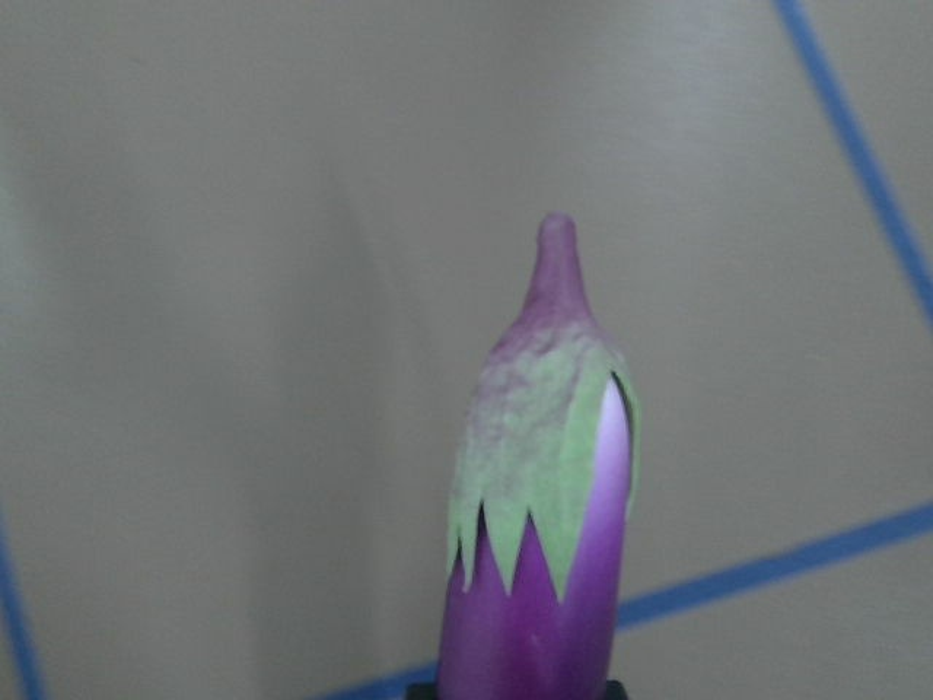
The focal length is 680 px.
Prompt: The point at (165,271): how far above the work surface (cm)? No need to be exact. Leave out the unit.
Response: 0

